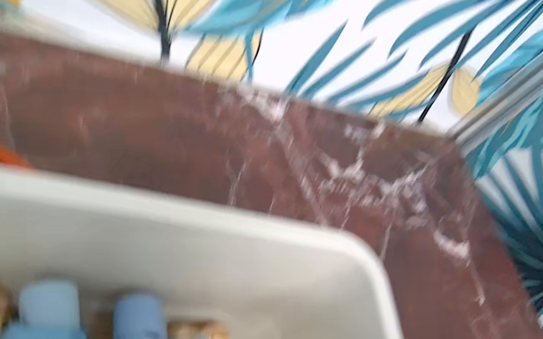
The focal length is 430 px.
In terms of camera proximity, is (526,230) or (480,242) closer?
(480,242)

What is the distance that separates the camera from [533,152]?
683 mm

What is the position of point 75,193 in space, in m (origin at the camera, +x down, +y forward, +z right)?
(0.011, 0.186, -0.085)

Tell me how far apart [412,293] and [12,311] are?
1.315ft

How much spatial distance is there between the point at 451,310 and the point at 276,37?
1.211 feet

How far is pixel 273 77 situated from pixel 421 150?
256mm

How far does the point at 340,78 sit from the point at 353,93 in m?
0.041

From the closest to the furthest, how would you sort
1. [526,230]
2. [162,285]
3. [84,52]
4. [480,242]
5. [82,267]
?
[82,267] → [162,285] → [84,52] → [480,242] → [526,230]

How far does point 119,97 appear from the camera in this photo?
0.418 metres

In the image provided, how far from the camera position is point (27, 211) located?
0.598 feet

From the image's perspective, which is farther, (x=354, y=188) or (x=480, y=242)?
(x=480, y=242)

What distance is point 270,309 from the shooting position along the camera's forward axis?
1.002 ft

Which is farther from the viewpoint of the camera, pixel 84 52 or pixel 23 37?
pixel 84 52

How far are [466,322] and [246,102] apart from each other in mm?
360

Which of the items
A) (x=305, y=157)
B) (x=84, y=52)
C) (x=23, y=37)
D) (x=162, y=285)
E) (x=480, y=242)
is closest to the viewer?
(x=162, y=285)

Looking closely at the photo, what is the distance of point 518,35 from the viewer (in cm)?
62.7

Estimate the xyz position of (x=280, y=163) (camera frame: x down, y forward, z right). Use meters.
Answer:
(-0.004, 0.485, 0.010)

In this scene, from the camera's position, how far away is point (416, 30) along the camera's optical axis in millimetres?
573

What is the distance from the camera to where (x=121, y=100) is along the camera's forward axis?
417mm

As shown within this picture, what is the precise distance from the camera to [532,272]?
0.652 meters

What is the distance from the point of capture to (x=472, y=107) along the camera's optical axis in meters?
0.741

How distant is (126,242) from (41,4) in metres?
0.316

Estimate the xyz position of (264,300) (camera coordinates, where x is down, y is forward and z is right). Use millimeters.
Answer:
(87, 295, -5)
